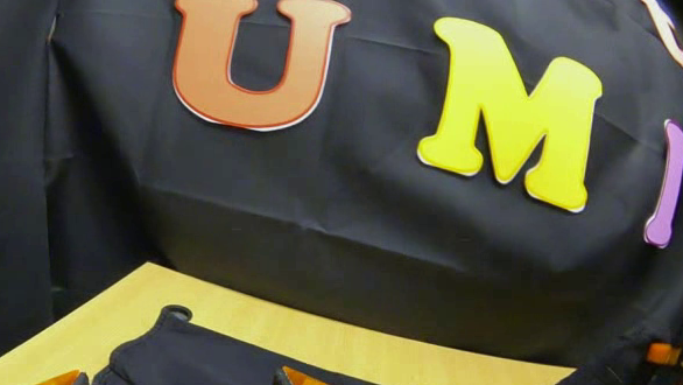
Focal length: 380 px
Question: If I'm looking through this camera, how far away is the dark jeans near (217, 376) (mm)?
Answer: 437 mm.

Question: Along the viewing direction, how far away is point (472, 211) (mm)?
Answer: 687 mm.

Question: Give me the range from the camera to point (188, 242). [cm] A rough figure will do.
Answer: 70 cm.

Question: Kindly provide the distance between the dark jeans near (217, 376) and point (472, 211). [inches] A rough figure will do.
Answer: 21 in.

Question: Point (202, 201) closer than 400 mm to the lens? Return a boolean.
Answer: False

